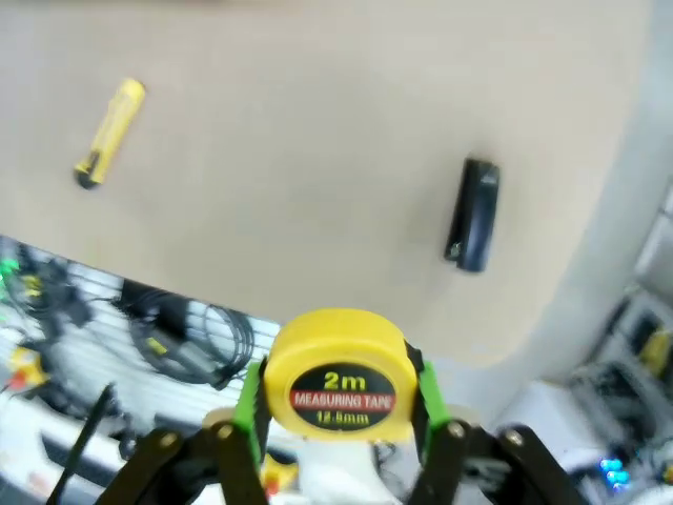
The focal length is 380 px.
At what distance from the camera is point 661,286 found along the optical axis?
1.49 metres

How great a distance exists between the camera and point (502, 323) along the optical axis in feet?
1.58

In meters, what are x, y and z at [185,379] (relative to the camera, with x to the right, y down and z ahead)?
(-0.297, 0.232, 0.686)

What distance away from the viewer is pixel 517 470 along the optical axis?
0.277 ft

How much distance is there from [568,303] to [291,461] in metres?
1.41

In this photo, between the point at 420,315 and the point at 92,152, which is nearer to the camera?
the point at 92,152

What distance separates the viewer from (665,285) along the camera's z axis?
58.39 inches

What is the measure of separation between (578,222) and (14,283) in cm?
99.1

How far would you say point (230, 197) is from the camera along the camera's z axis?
40.4cm

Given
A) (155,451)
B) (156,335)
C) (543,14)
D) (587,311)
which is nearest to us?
(155,451)

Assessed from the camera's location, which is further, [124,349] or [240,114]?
[124,349]

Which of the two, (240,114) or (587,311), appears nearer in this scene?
(240,114)

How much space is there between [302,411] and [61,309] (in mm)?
702

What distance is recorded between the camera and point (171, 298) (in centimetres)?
60.4

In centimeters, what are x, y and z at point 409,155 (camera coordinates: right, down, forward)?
(7.6, -11.1, 38.7)

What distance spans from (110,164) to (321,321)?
38.5cm

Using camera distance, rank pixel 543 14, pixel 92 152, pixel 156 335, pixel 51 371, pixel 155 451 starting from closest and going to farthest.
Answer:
pixel 155 451
pixel 543 14
pixel 92 152
pixel 156 335
pixel 51 371

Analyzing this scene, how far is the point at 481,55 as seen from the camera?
339 mm

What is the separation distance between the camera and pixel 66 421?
70.8 centimetres

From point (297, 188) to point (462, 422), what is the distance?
1.094 feet

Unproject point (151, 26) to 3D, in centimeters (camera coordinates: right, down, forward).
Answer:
(-19.6, -24.7, 31.8)

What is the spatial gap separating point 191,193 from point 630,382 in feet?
6.74

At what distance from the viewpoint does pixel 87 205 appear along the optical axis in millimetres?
401
